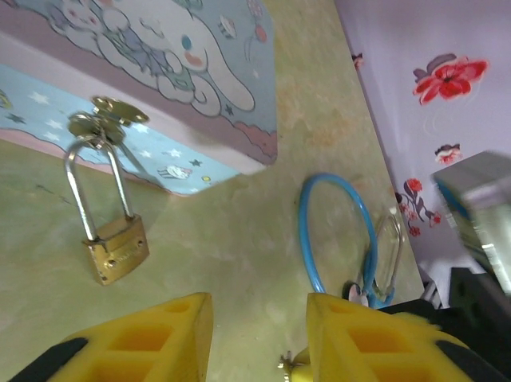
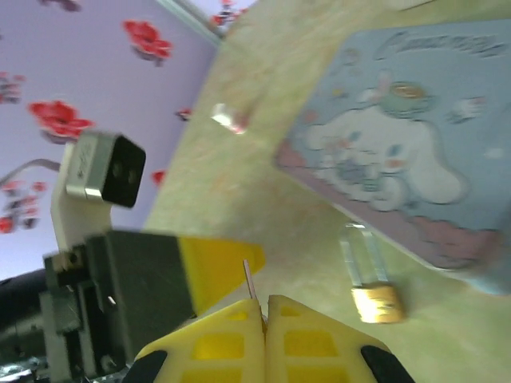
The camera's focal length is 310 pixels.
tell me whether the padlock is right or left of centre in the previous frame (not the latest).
left
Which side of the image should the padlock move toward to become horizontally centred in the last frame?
left
